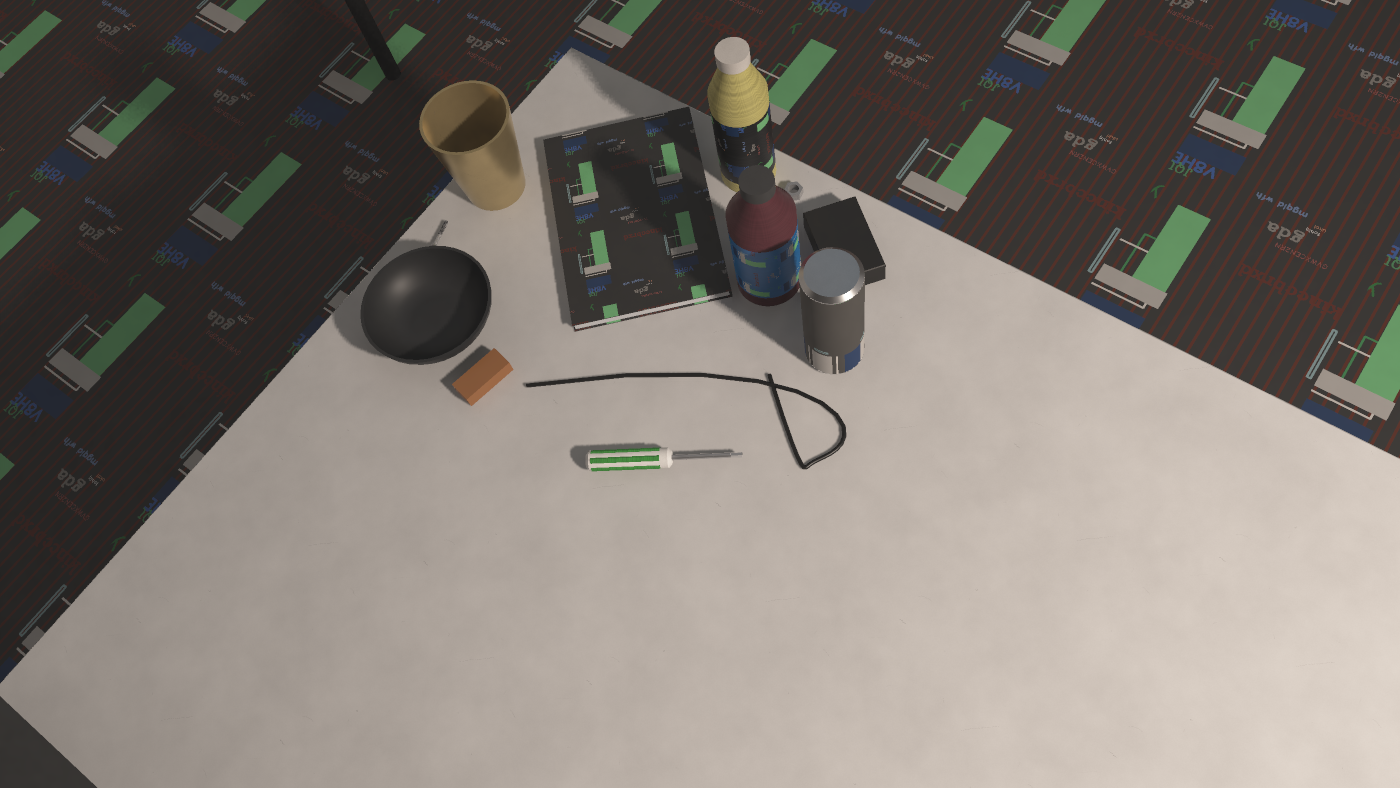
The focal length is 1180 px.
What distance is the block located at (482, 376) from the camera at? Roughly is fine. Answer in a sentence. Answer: Measured from the camera, the block located at (482, 376) is 1.08 m away.
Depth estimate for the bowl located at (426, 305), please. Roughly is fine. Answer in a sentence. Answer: From the lens, the bowl located at (426, 305) is about 1.13 m away.
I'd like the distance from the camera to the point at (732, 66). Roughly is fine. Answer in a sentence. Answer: Looking through the camera, the point at (732, 66) is about 1.00 m away.
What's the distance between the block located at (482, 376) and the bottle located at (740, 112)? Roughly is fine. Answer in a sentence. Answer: The distance separating the block located at (482, 376) and the bottle located at (740, 112) is roughly 0.33 m.
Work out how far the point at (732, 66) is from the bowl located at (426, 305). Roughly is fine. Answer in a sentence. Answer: The point at (732, 66) and the bowl located at (426, 305) are 0.37 m apart.
